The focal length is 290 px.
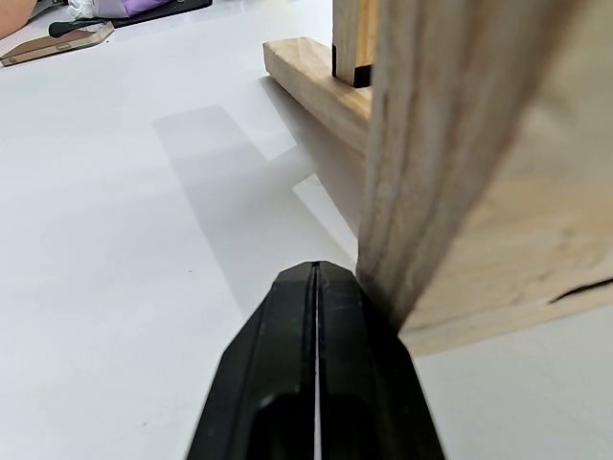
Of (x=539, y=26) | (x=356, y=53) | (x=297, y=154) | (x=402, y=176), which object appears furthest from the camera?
(x=297, y=154)

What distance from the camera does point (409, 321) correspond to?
0.230 ft

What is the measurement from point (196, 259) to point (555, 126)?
0.119 meters

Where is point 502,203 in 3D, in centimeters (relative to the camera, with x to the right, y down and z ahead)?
(3.4, -0.9, 5.2)

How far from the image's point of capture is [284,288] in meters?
0.074

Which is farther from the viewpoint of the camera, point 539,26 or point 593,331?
point 593,331

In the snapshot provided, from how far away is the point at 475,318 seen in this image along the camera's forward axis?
7.7cm

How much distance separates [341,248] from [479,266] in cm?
6.0

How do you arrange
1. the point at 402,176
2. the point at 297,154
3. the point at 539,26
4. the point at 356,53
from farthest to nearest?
1. the point at 297,154
2. the point at 356,53
3. the point at 402,176
4. the point at 539,26

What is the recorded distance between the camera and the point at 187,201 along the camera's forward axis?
0.148m

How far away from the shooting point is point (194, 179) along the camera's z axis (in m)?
0.160

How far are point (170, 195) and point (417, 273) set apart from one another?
136 mm

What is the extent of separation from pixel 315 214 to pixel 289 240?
18 mm

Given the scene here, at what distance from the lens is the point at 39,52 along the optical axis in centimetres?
36.4

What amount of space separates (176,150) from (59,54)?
362mm

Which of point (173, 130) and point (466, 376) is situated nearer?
point (466, 376)

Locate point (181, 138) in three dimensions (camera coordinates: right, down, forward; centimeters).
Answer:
(-8.5, -7.3, 18.9)

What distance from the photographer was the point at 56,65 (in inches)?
13.10

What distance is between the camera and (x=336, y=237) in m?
0.122

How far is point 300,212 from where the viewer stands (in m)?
0.134

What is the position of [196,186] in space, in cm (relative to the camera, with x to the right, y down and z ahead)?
(-6.2, -3.5, 15.6)

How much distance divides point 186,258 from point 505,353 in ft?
0.394
